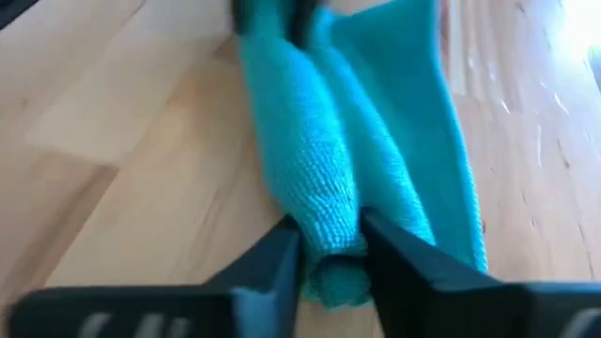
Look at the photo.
Work out how much the end effector should move sideways and vertically to point at the teal towel at (362, 145). Report lengths in metres. Just the number. Count right and down as positive. Answer: +0.012, -0.023
How far does the hand have to reach forward to get level with the teal towel at (362, 145), in metres? Just the number. Answer: 0.019
